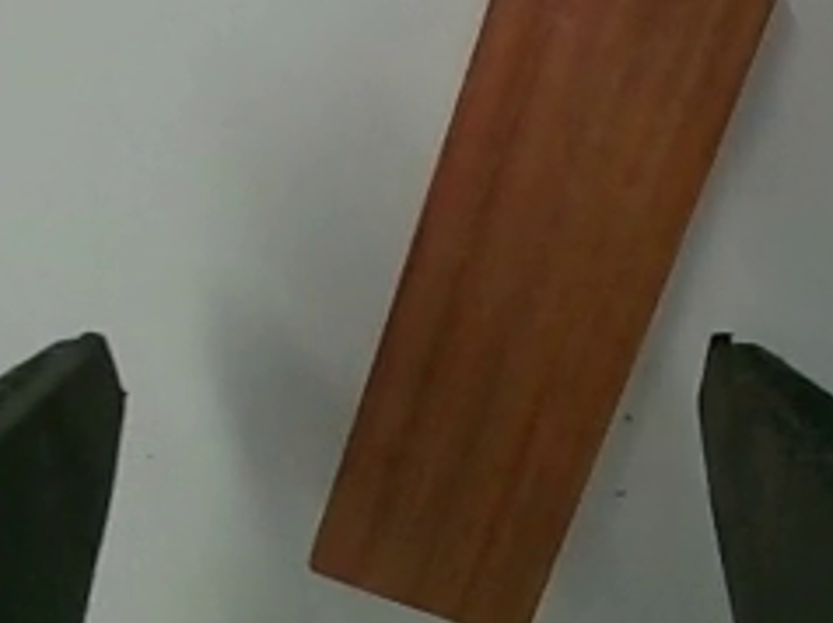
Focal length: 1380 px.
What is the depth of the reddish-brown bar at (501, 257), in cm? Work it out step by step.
Actual span ≈ 2.9 cm
Endpoints: (418, 228), (653, 311)
Apparent span = √((653 - 418)² + (311 - 228)²) = 249 px
Distance = focal length · actual span / apparent span = 1380 · 2.9 / 249 = 16.1 cm
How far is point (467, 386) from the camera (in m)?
0.165
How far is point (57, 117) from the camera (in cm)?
17.5
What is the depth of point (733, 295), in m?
0.171
